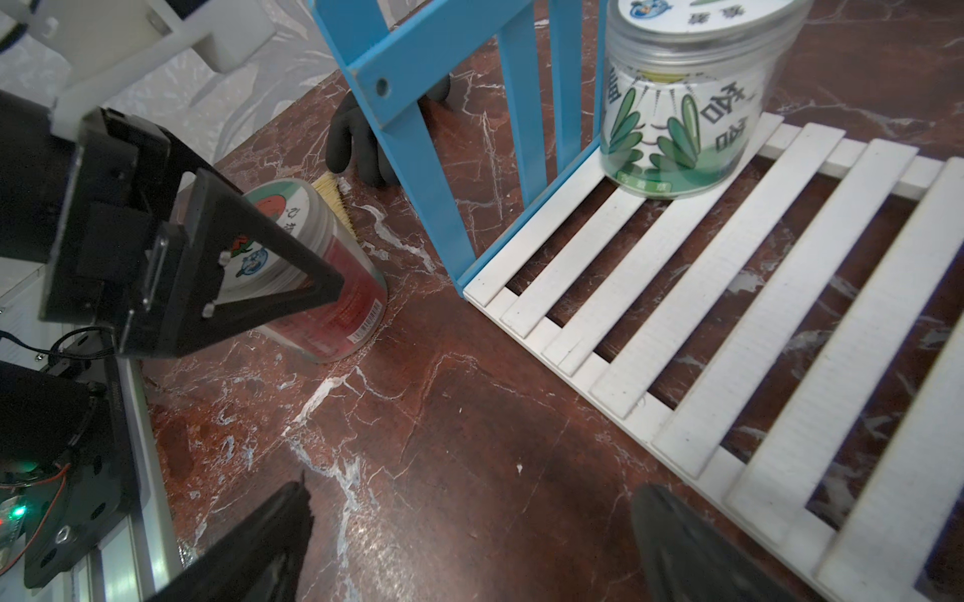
| tool-frame move to the tomato-lidded seed container at 694,55 | right by 0.094 m, up by 0.112 m and forward by 0.112 m |
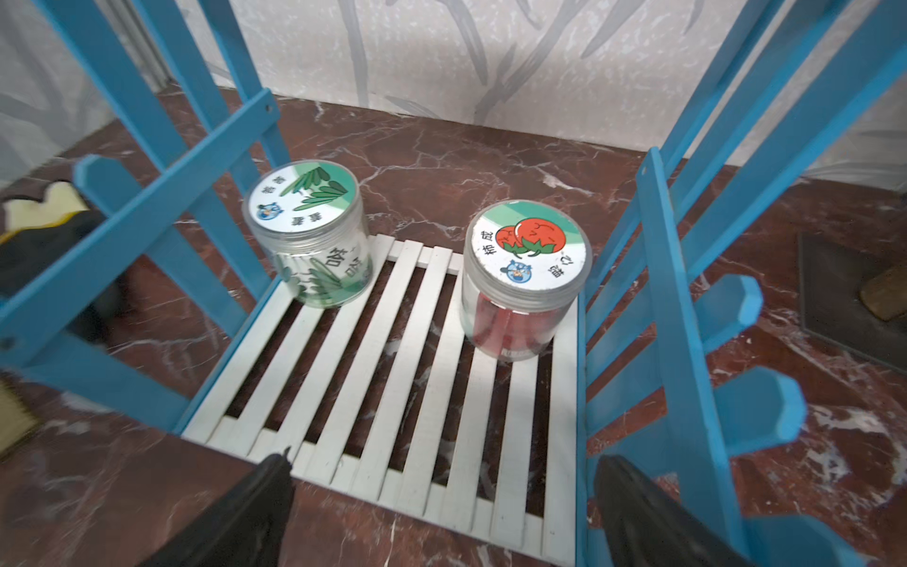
| tool-frame move to the tomato-lidded seed container at 527,251 | right by 0.053 m, up by 0.013 m and forward by 0.135 m |
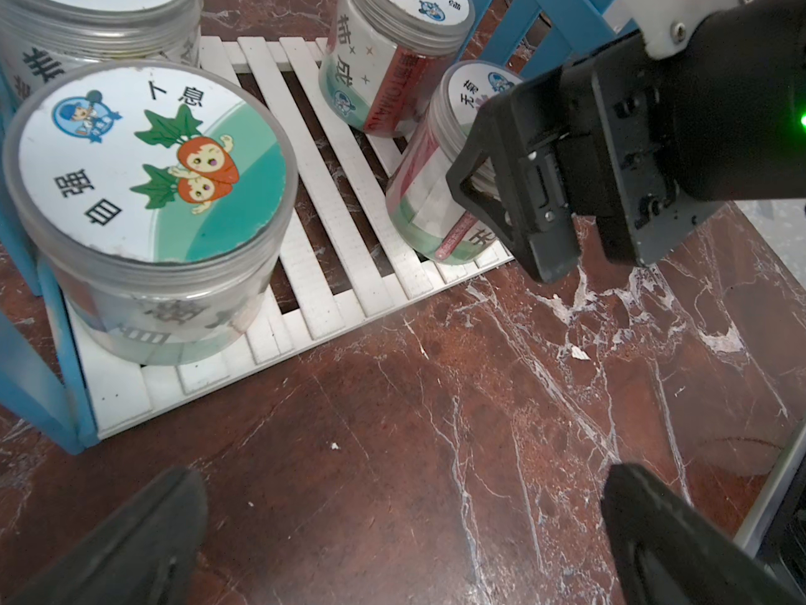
| tool-frame move to the smaller tomato jar at 403,11 | right by 0.001 m, up by 0.094 m and forward by 0.205 m |
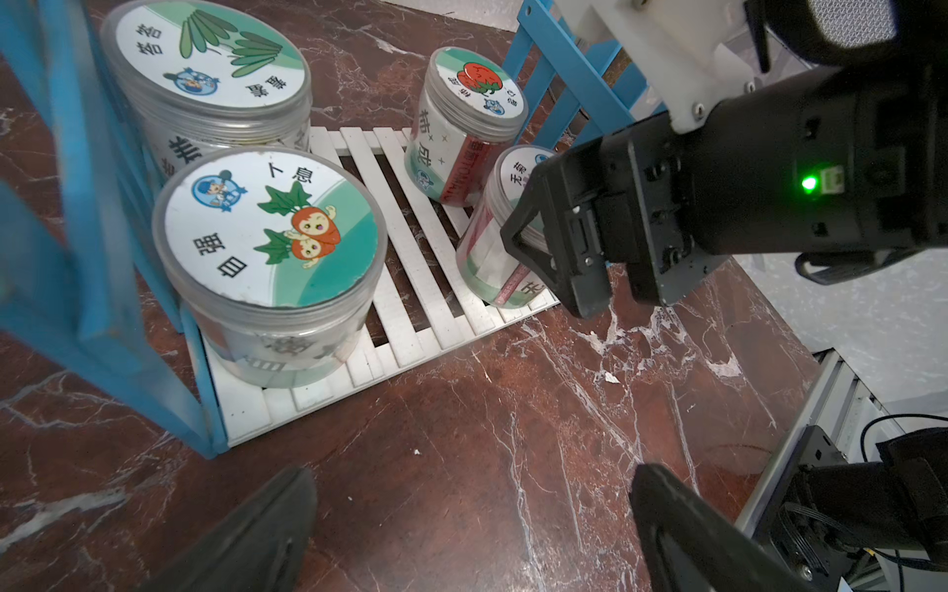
| tool-frame move to the smaller tomato jar at 472,105 | right by 0.001 m, up by 0.094 m and forward by 0.206 m |
